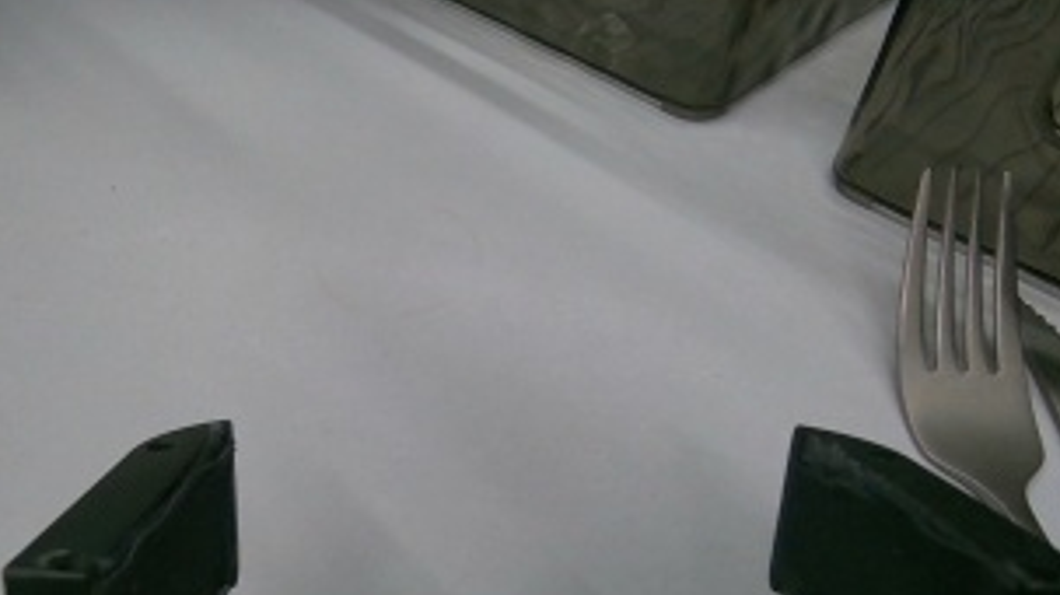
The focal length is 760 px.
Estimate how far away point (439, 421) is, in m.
0.152
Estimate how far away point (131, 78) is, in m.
0.240
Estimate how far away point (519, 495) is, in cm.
14.1
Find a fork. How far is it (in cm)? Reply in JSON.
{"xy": [963, 379], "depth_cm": 15.0}
